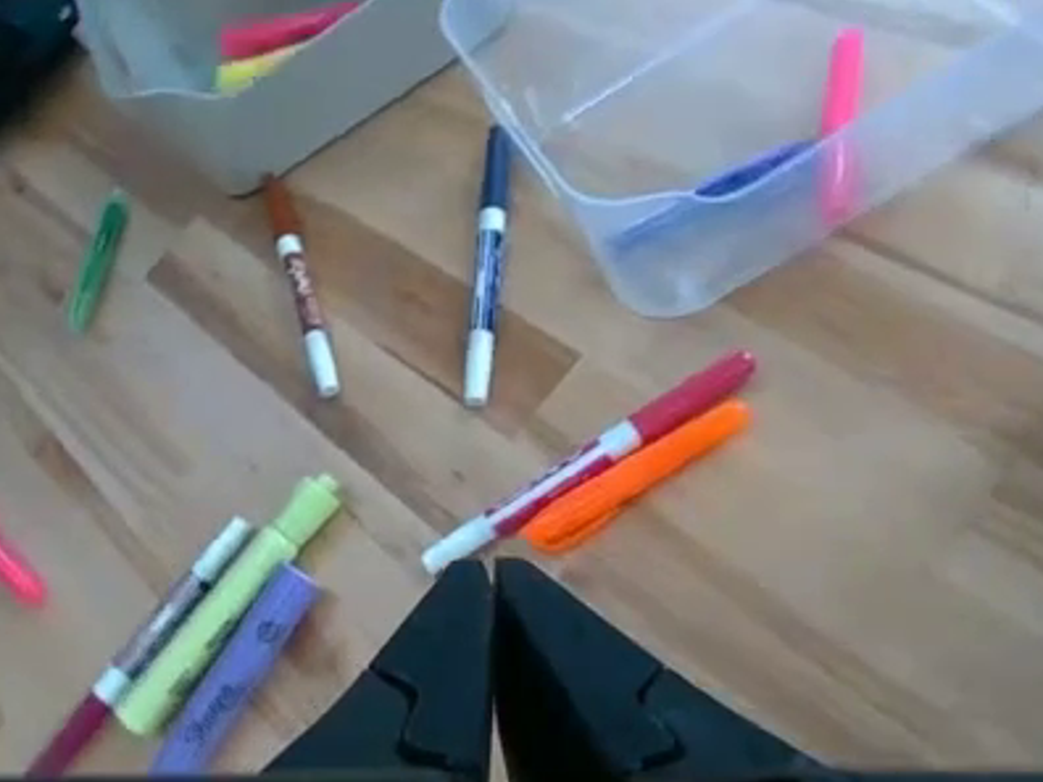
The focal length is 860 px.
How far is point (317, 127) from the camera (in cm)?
42.1
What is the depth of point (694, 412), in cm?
29.8
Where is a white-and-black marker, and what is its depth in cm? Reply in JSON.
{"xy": [496, 159], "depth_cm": 37.7}
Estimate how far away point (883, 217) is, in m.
0.306
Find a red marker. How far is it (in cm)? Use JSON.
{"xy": [707, 388], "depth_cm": 29.7}
